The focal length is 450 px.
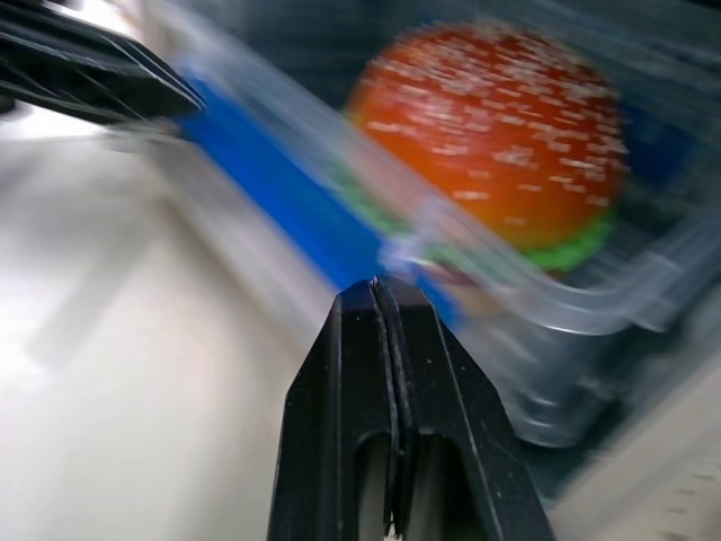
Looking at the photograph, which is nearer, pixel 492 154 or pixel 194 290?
pixel 492 154

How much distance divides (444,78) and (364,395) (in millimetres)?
119

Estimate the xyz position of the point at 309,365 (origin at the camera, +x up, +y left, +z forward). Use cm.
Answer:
(-1.5, 0.7, 6.8)

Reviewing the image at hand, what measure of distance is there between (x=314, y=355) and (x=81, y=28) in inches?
5.29

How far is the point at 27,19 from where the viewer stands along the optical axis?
0.130 meters

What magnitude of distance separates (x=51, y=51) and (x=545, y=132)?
0.500ft

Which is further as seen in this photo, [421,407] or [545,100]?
[545,100]

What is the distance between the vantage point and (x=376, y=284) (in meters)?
0.083

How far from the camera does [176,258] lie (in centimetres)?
22.5

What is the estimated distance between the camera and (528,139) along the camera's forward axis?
13.9cm

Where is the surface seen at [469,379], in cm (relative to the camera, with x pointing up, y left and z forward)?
(-1.6, -1.7, 6.5)

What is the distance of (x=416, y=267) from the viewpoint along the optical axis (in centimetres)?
11.5

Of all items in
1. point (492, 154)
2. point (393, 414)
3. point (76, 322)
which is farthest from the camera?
point (76, 322)

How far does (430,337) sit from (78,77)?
0.442ft

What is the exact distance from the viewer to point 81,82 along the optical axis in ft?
0.443

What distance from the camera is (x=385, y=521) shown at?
6.1 cm

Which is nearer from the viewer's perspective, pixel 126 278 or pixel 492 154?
pixel 492 154

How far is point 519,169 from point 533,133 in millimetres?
13

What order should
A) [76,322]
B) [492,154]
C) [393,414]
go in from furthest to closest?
1. [76,322]
2. [492,154]
3. [393,414]

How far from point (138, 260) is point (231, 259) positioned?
2.99 inches

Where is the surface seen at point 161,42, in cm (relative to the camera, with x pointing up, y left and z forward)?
(9.6, 8.1, 18.6)

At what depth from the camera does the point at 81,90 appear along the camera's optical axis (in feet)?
0.448

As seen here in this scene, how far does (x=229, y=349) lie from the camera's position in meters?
0.190
